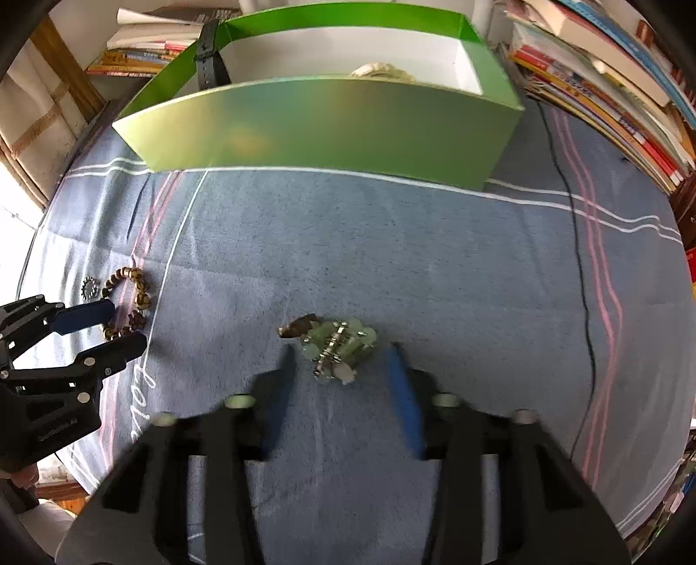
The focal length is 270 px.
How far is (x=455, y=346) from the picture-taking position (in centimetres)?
12.9

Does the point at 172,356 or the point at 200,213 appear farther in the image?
the point at 200,213

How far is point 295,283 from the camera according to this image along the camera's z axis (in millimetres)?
146

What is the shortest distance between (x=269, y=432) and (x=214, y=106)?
16.5 centimetres

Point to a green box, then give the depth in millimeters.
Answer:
(322, 131), 135 millimeters

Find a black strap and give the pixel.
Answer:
(208, 57)

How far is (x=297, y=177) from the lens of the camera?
169 millimetres

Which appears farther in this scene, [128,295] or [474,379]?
[128,295]

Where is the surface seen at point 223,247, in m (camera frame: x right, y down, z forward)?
(-0.077, -0.023, 0.157)

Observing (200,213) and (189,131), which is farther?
(200,213)

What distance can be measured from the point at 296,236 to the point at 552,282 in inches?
6.47

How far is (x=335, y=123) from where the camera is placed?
0.128m

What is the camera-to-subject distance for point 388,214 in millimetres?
155

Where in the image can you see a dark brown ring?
(298, 327)

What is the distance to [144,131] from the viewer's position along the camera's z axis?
0.132 meters

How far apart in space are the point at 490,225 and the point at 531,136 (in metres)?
0.119

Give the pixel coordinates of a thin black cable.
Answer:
(581,278)

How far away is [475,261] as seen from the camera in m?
0.142

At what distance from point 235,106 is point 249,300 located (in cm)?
11.3

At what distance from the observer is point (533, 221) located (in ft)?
0.480

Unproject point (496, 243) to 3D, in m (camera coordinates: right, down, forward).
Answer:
(0.093, -0.024, 0.144)
